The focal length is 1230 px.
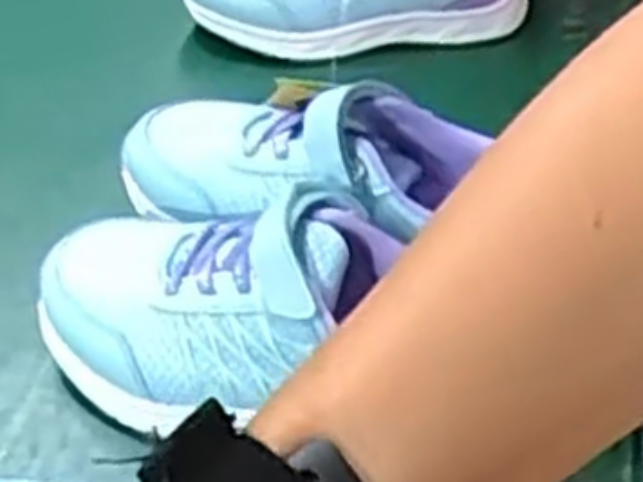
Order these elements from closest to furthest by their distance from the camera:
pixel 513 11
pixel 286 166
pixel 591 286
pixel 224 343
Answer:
pixel 591 286 < pixel 224 343 < pixel 286 166 < pixel 513 11

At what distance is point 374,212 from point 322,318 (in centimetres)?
6.7

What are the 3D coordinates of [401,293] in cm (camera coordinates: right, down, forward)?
(1.7, 1.1, 26.3)

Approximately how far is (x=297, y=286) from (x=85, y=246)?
0.109 metres

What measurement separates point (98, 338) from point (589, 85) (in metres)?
0.260

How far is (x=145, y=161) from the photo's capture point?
0.543 metres

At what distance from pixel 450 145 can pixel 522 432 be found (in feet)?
0.911

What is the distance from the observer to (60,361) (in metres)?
0.492

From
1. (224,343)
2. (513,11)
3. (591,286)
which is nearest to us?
(591,286)

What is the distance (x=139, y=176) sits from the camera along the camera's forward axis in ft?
1.790

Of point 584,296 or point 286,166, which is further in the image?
point 286,166

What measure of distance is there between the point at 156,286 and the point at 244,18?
0.225 meters

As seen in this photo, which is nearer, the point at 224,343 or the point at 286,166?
the point at 224,343

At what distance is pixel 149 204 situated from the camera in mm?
543

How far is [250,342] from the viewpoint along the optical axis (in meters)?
0.443

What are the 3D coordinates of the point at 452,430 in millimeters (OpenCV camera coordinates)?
(26, 38, 250)

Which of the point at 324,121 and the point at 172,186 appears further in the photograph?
the point at 172,186

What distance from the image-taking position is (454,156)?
52.7 cm

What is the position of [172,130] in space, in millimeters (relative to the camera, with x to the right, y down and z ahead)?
(-65, -48, 541)

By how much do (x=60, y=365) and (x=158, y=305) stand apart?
5.5 cm

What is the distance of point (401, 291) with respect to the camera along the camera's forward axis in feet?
0.862

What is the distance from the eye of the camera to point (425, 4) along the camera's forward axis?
2.123 feet

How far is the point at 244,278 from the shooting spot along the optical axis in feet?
1.466
